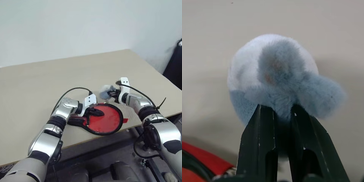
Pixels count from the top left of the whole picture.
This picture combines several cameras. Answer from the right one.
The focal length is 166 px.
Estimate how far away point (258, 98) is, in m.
0.078
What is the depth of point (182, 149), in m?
0.152
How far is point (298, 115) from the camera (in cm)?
6.8
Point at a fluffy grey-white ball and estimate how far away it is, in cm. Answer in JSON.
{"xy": [273, 65], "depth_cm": 7.2}
